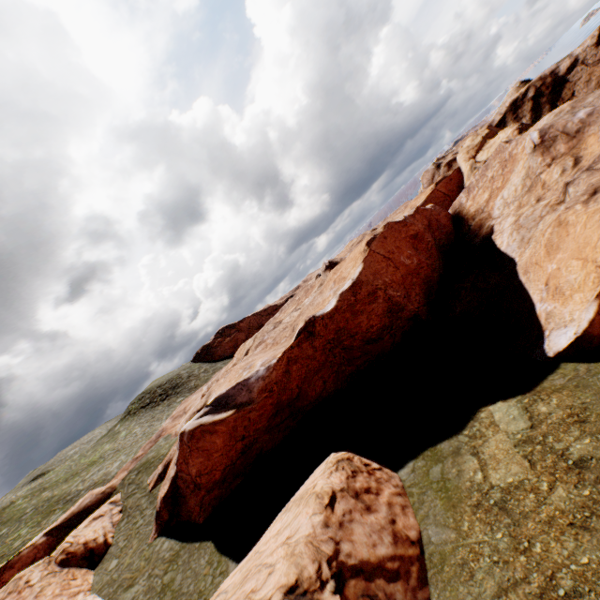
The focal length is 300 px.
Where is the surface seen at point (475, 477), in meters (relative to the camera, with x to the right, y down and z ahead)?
(7.09, 7.16, 12.09)

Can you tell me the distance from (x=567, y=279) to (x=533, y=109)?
49.8 meters

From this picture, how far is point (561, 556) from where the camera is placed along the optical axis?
8664 millimetres

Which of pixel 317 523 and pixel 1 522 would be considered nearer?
pixel 317 523

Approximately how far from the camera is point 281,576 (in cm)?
977

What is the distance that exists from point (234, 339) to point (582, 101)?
61.7 meters

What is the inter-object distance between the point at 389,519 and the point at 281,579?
4.65 metres

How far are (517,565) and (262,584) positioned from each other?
7.96 meters

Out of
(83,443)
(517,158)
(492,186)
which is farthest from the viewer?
(83,443)

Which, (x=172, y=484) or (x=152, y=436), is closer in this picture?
(x=172, y=484)

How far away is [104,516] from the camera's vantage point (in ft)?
82.0

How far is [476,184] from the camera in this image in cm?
3528

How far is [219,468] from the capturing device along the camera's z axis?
19688 millimetres

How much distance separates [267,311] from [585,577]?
6474cm

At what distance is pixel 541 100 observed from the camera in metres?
47.2

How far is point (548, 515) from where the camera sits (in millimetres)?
9688

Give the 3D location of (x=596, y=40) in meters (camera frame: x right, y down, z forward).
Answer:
(40.18, -35.10, 40.62)

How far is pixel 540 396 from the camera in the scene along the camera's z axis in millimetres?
13773

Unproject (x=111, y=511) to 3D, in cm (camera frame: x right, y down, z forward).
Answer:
(-1611, 1802, 2558)

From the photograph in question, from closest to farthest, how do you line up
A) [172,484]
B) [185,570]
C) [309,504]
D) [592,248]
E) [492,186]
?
[309,504] → [592,248] → [185,570] → [172,484] → [492,186]

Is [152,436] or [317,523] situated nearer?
[317,523]

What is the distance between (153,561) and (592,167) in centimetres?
3723

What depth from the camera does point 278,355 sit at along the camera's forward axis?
20703 mm
